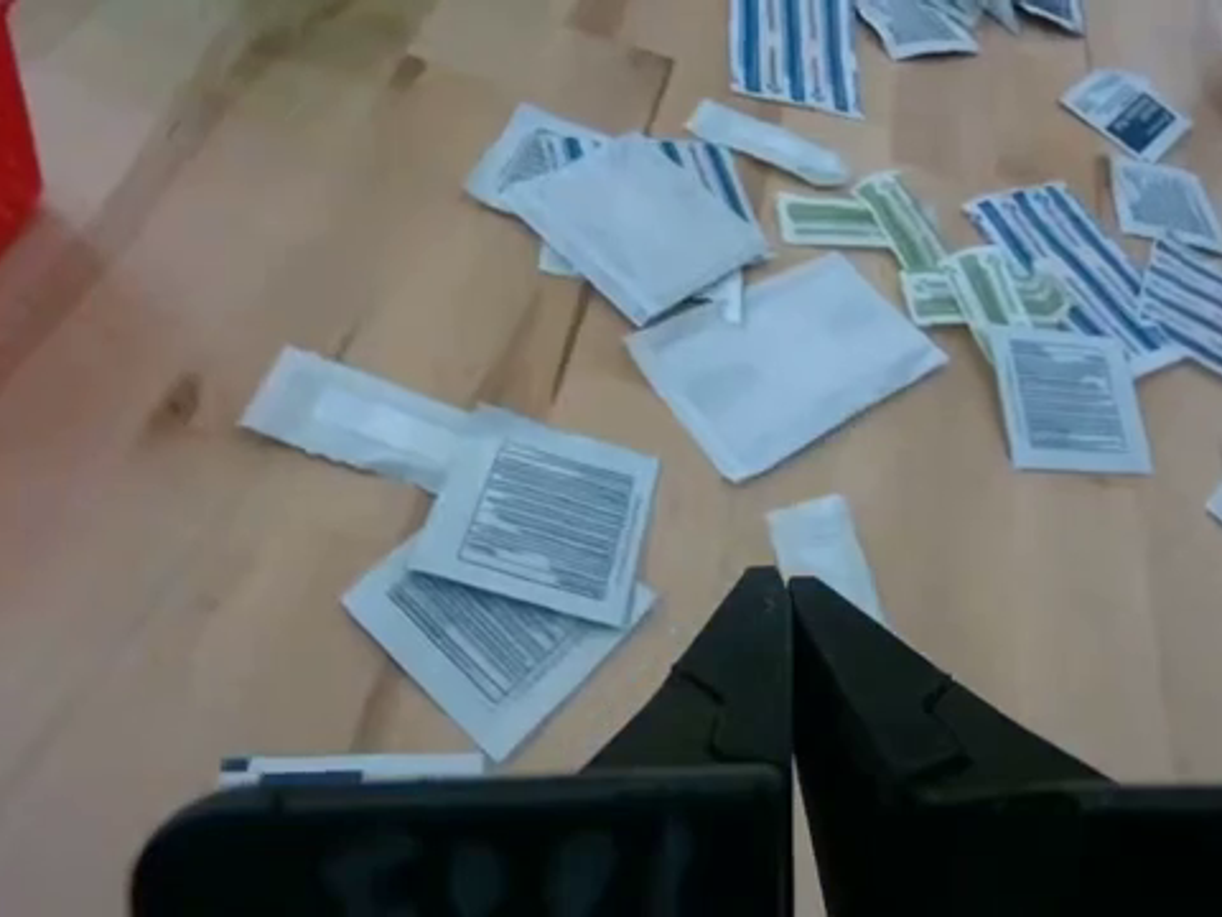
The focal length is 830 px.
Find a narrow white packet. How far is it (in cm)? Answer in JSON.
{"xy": [721, 126], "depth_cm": 29.5}
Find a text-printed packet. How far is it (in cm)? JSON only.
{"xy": [500, 658], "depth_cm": 18.0}
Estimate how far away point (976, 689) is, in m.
0.202
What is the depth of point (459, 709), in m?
0.172
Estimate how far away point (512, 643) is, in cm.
18.2
